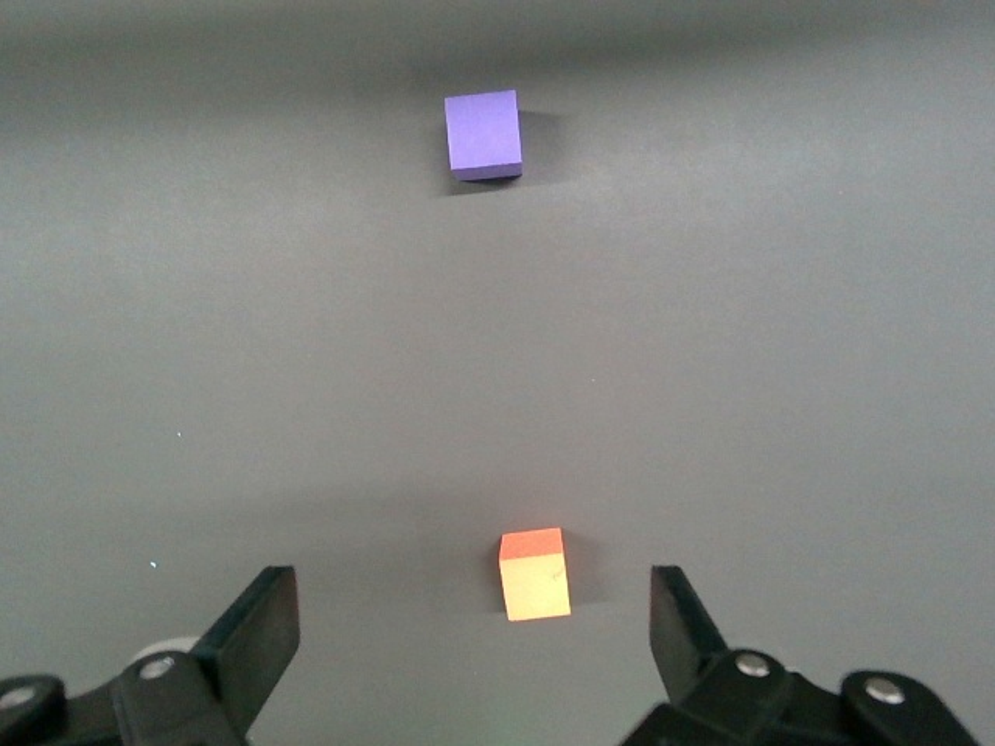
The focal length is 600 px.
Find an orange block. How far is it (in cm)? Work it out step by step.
Pixel: (534, 563)
Edge pixels: (529, 532), (538, 617)
Apparent span = sqrt((538 - 529)**2 + (617 - 532)**2) = 85 px
Physical span ~ 8.0 cm
Distance from the camera = focal length * physical span / apparent span = 600 * 8.0 / 85 = 56.5 cm
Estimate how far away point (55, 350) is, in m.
0.62
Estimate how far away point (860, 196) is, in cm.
55.3
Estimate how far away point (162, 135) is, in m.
0.58
